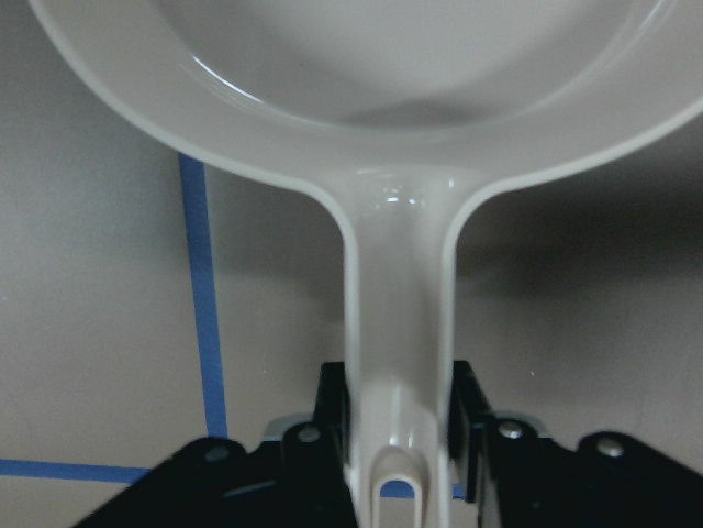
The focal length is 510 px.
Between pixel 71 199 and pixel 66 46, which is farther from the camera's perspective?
pixel 71 199

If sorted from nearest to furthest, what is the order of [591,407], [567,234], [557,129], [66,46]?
1. [66,46]
2. [557,129]
3. [567,234]
4. [591,407]

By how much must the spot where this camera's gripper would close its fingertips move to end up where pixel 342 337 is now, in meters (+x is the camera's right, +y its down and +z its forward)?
(-0.019, -0.007, 0.059)

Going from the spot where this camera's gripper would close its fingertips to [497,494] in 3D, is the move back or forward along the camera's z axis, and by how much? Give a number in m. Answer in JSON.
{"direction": "back", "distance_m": 0.069}

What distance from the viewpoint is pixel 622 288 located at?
206 mm

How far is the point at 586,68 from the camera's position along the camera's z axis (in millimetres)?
175

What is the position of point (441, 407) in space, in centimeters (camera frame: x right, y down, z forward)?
(2.4, 4.2, 15.0)

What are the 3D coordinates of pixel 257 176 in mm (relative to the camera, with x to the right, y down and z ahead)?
(-30, -25, 150)

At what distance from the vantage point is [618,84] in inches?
6.54

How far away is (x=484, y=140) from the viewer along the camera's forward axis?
17.5 cm

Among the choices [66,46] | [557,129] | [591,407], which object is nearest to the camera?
[66,46]

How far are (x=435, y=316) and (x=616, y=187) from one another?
97 mm

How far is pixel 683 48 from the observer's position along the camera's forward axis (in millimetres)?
156

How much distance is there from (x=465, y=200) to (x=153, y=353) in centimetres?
15.5

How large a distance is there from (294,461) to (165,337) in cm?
14.2

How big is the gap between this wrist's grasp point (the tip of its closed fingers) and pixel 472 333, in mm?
67

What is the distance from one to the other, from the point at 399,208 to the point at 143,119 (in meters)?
0.078

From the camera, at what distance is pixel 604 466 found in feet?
0.326

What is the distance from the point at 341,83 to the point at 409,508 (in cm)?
18.8

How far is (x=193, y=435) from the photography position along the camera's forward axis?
0.237 meters

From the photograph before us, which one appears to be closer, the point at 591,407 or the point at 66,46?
the point at 66,46

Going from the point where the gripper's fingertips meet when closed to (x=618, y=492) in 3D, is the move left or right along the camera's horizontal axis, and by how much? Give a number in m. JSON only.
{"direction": "right", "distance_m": 0.037}

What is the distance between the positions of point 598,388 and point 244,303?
0.508 feet

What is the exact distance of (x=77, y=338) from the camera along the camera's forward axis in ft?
0.737

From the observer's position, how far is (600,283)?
0.674 feet

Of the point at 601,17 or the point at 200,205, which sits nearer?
the point at 601,17

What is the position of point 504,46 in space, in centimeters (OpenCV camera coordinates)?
(5.0, -7.4, 17.7)
